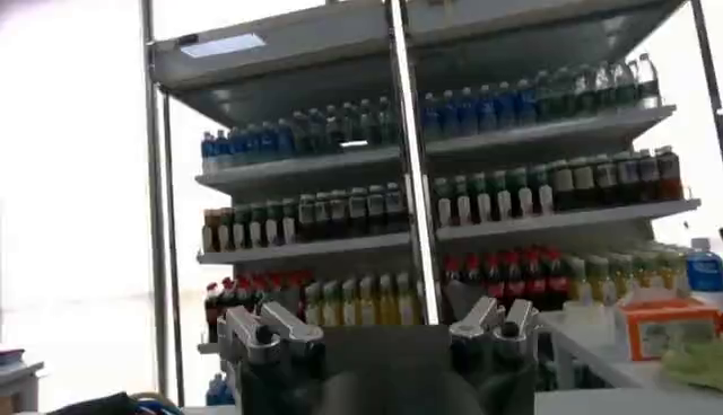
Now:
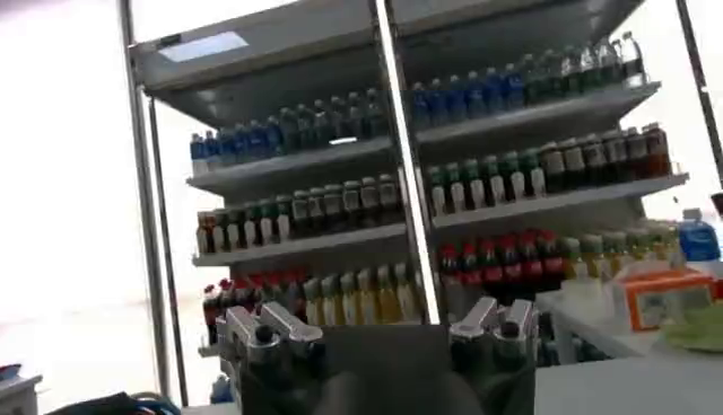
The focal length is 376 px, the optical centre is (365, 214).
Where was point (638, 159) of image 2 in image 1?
[649, 182]
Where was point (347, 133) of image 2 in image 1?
[358, 139]
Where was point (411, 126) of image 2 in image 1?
[421, 137]
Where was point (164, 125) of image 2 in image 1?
[177, 122]
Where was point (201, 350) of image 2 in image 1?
[200, 347]
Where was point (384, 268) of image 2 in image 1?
[387, 277]
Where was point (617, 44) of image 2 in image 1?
[633, 65]
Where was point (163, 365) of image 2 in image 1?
[162, 362]
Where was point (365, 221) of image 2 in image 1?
[370, 229]
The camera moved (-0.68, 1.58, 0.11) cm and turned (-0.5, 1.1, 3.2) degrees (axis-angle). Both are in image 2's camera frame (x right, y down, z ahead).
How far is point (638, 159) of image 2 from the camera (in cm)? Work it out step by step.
Same point in image 1: (649, 182)
Lens distortion: small
Without the rotation = (649, 182) rotated by (0.5, -1.1, -3.2) degrees = (636, 164)
Parallax in y = 164 - 159 = 5 px, too small to triangulate
Depth: about 132.8 cm
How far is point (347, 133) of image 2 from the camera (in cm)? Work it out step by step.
Same point in image 1: (358, 139)
Lens distortion: small
Without the rotation = (358, 139) rotated by (0.5, -1.1, -3.2) degrees = (346, 136)
Parallax in y = 136 - 133 = 3 px, too small to triangulate
Depth: about 154.0 cm
